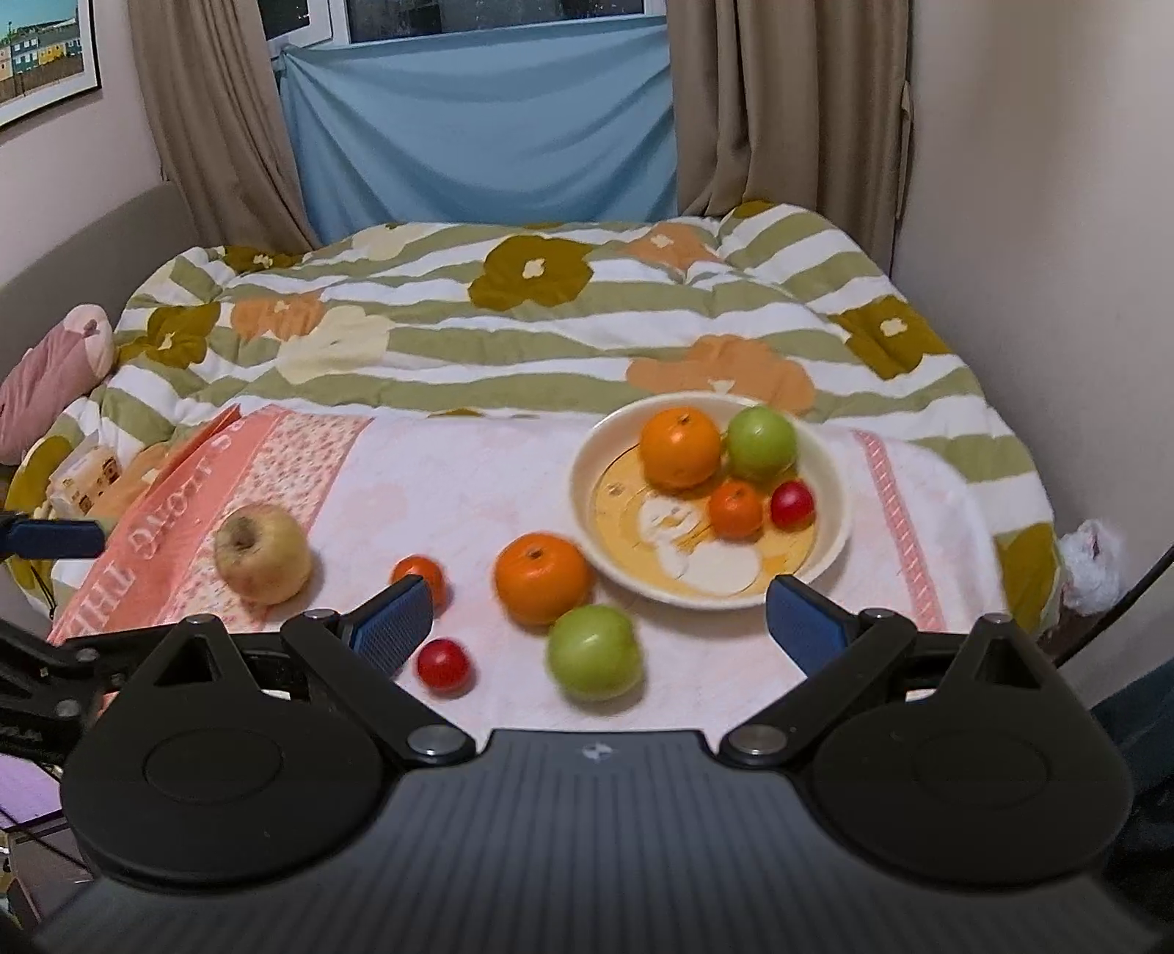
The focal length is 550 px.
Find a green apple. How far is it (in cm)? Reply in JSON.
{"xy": [593, 650], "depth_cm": 26.7}
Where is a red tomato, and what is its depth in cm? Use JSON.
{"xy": [442, 664], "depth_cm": 28.5}
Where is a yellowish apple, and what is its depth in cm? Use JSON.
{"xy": [258, 548], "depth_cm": 30.8}
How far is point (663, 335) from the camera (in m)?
0.89
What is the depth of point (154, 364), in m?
0.84
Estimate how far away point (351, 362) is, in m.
0.91
